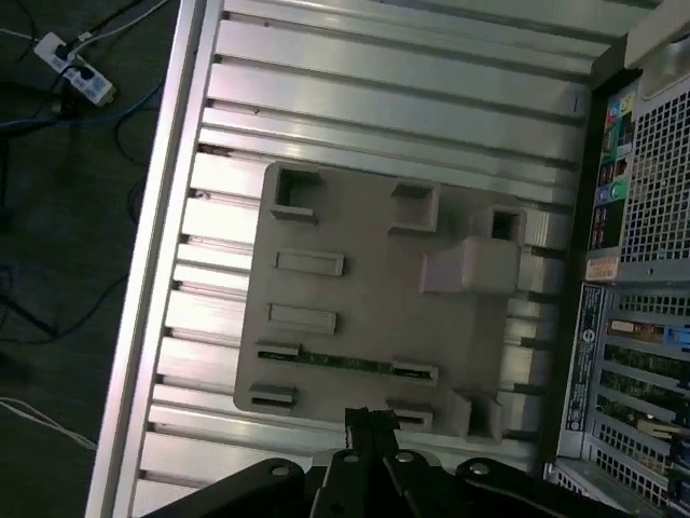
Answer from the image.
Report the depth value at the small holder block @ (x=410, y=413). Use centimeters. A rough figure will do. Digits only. 33
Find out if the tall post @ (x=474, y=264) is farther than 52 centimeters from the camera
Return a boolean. false
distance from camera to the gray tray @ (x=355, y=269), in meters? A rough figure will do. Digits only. 0.36
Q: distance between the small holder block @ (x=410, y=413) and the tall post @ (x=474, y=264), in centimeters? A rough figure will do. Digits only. 16
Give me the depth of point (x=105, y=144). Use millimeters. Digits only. 1187
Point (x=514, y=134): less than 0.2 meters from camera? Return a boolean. false
